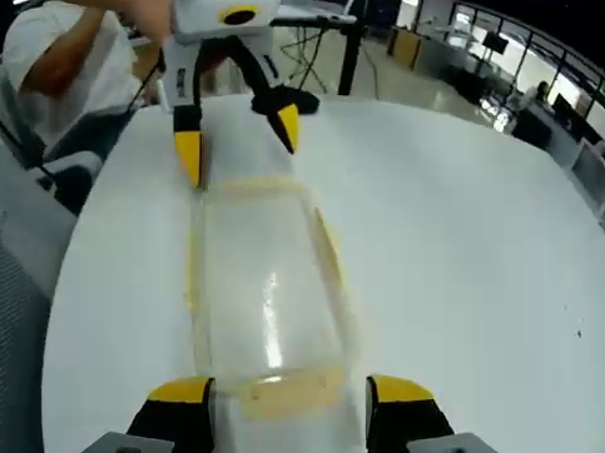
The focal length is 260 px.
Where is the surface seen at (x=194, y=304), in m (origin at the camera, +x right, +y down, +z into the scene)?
(-0.077, 0.055, 0.174)

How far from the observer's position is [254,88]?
220 millimetres

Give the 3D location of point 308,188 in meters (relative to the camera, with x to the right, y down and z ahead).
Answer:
(0.006, -0.039, 0.267)

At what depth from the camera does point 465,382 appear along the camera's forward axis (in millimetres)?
155

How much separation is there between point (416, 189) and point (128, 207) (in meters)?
0.317

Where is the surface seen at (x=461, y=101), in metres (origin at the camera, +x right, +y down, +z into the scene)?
(2.462, -1.983, 3.254)

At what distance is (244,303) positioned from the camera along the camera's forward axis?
0.593 feet

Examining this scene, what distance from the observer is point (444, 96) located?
3.145 meters

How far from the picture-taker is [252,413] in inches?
5.20

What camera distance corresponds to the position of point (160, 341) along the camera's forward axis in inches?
6.01

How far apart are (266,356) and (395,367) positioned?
0.301ft

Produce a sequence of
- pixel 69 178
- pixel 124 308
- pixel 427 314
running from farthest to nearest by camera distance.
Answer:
1. pixel 69 178
2. pixel 427 314
3. pixel 124 308

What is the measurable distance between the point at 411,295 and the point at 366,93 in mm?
2844

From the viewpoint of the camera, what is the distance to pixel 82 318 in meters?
0.148

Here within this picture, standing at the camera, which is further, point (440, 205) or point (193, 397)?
point (440, 205)

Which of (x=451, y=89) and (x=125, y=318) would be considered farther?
(x=451, y=89)

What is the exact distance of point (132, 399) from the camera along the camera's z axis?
0.121 meters

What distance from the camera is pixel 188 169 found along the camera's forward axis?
20.4cm

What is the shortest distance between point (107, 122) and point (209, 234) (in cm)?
52.1

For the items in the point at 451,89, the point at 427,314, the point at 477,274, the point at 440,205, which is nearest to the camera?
the point at 427,314

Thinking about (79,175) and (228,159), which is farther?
(79,175)

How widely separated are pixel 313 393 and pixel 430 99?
368.1 cm

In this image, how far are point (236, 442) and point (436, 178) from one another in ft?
1.163
